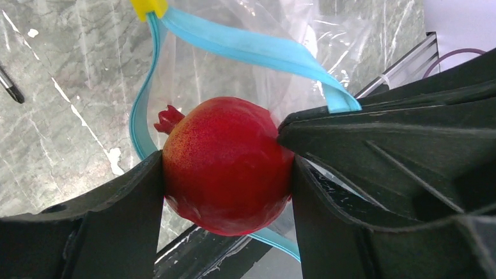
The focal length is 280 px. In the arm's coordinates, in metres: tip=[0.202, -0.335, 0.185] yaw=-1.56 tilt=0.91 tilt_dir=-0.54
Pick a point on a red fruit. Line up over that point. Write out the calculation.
Red fruit: at (227, 162)
Where the gripper would land: (232, 159)
Offset right in the image ≈ -0.017 m
Offset up in the image ≈ 0.007 m
Image right, in the arm's axes = (cos(yaw), sin(yaw)) = (cos(-1.56), sin(-1.56)) = (0.011, -1.000)
Image up, in the arm's axes = (-sin(yaw), cos(yaw)) = (1.000, 0.011)
Move = offset right × image right + offset up × image up = -0.017 × (0.011, -1.000) + 0.007 × (1.000, 0.011) = (0.007, 0.017) m
Goal = tip + move = (0.202, -0.335) + (0.007, 0.017) = (0.209, -0.318) m
Distance to move = √(0.007² + 0.017²) = 0.018 m
Already lined up (within 0.02 m)? 0.018 < 0.02, so yes
